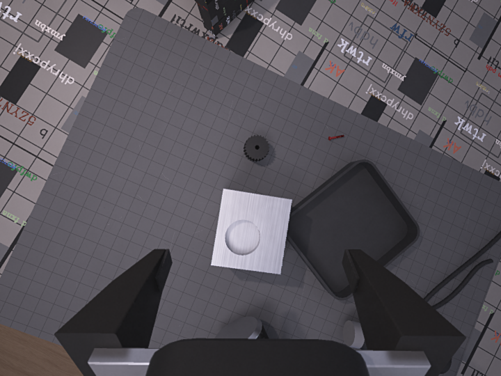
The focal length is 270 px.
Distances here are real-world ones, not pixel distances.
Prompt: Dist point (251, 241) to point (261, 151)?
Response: 11.4 cm.

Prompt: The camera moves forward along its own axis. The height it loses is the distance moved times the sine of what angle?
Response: 84°.

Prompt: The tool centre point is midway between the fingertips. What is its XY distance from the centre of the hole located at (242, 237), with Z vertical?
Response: 1.2 cm.

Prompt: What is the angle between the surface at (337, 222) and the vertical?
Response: 90°.

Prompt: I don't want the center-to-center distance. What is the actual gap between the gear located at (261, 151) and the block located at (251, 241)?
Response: 4.2 cm.

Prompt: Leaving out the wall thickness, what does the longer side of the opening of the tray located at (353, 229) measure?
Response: 14.3 cm.

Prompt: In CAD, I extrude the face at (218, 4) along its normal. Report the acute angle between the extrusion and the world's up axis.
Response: 77°.

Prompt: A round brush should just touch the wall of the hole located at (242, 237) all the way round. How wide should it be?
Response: 3.8 cm.

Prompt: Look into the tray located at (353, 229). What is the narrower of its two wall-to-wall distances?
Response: 12.7 cm.

